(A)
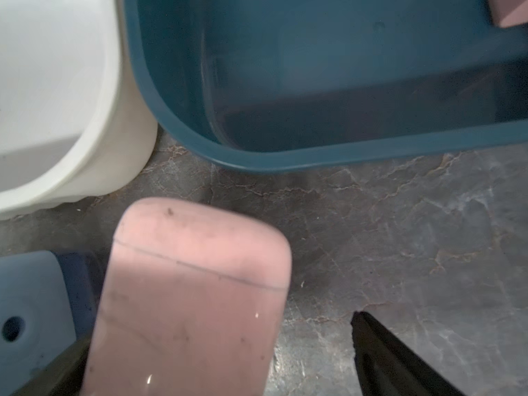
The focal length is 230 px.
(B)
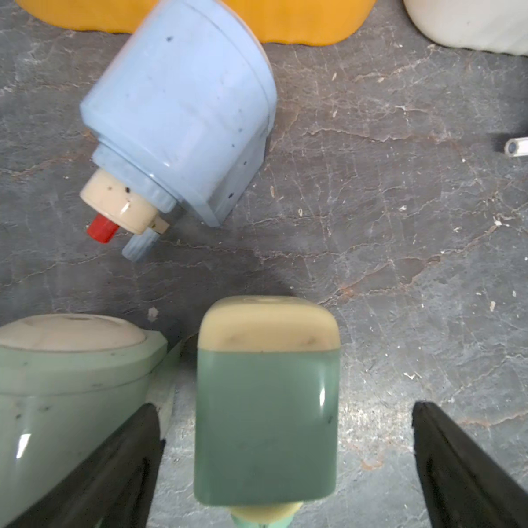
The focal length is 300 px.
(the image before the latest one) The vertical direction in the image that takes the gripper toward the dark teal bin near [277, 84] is up.
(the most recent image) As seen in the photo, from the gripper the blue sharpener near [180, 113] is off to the left.
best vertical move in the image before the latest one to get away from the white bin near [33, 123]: down
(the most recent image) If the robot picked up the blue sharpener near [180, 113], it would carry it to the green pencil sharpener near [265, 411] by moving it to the right in the frame.
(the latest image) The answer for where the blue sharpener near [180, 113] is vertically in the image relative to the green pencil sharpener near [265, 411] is up.
